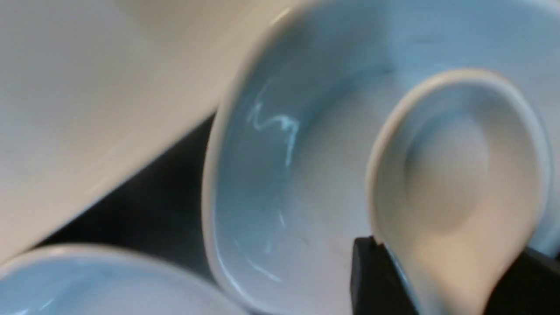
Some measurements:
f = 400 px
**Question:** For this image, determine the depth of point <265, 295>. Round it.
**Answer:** From where the picture was taken, point <265, 295> is about 6 in away.

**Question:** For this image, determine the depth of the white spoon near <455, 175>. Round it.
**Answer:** From where the picture was taken, the white spoon near <455, 175> is about 5 in away.

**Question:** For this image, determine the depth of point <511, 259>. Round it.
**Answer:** From where the picture was taken, point <511, 259> is about 4 in away.

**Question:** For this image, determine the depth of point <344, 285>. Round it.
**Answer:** From where the picture was taken, point <344, 285> is about 7 in away.

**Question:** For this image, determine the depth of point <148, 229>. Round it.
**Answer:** From where the picture was taken, point <148, 229> is about 6 in away.

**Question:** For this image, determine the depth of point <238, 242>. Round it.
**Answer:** From where the picture was taken, point <238, 242> is about 6 in away.

